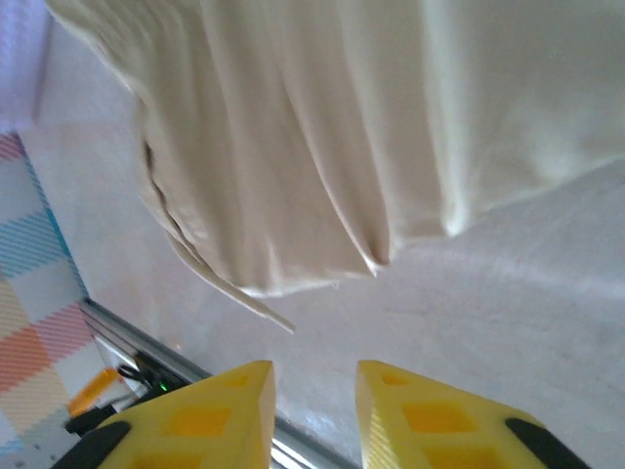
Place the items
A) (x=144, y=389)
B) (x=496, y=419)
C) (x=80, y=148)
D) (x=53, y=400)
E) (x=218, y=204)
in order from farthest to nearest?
(x=53, y=400) → (x=144, y=389) → (x=80, y=148) → (x=218, y=204) → (x=496, y=419)

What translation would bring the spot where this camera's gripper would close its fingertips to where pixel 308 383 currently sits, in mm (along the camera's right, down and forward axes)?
(-1, 77, 199)

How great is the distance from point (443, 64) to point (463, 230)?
0.066 metres

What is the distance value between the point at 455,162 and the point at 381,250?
0.151 feet

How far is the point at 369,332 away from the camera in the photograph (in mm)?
225

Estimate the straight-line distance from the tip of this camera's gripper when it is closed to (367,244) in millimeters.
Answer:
88

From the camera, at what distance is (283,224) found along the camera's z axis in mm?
182

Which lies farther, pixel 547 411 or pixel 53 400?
pixel 53 400

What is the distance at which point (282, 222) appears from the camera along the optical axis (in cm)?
18.2

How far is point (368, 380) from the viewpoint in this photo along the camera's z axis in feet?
0.252

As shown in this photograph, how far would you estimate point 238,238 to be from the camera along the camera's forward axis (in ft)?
0.608

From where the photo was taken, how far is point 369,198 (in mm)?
166

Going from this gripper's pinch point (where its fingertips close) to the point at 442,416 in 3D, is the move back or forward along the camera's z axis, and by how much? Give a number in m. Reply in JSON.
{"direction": "back", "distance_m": 0.023}

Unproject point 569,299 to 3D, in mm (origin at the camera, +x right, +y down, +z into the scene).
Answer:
(101, 24, 146)

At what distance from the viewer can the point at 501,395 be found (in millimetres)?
185

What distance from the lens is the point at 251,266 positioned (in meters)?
0.183

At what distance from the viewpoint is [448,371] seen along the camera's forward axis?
0.199 metres

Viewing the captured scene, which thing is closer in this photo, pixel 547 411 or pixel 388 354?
pixel 547 411

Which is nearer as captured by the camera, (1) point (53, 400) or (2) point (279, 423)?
(2) point (279, 423)

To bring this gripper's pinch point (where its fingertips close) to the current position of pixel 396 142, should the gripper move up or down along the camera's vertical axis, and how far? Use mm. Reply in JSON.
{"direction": "up", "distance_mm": 73}

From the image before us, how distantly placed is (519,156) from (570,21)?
0.043 meters

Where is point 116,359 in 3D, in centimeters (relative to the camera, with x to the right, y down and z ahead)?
(-31.8, 20.5, 63.4)

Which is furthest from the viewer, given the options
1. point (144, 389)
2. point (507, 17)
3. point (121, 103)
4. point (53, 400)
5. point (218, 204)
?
point (53, 400)

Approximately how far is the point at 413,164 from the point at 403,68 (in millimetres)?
37

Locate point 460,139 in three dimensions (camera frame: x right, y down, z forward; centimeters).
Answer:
(5.8, -3.7, 14.6)

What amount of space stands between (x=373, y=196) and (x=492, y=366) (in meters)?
0.100

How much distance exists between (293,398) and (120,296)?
12.17 inches
